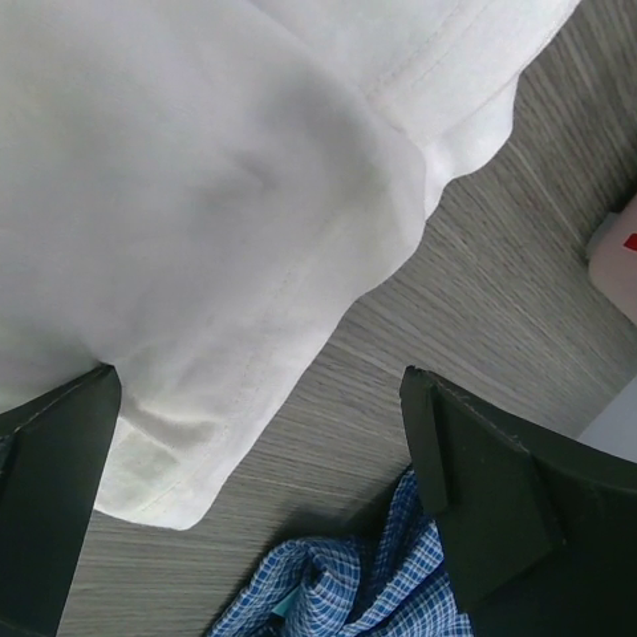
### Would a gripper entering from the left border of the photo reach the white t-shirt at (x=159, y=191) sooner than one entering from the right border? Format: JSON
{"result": "yes"}

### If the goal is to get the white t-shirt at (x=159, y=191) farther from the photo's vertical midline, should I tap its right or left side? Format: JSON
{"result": "right"}

